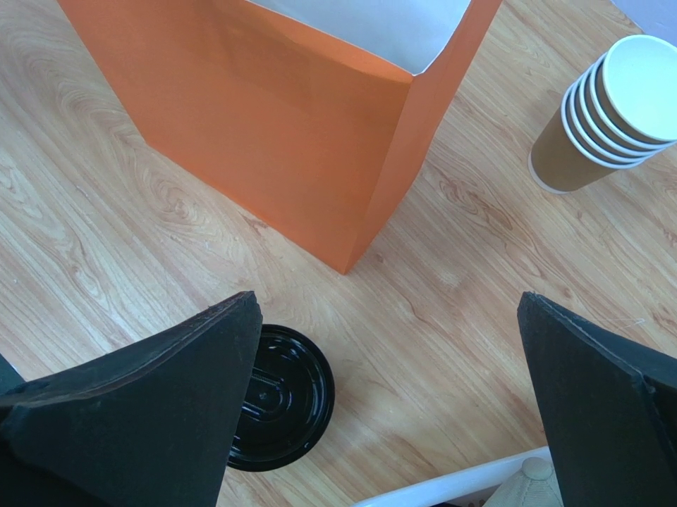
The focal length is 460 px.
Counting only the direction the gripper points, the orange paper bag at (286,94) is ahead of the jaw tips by 3.4 in.
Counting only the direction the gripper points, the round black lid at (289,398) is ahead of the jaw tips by 1.3 in.
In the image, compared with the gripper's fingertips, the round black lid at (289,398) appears lower.
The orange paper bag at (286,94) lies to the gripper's left.
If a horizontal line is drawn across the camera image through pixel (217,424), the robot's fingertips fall above it.
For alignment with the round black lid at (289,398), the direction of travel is left.
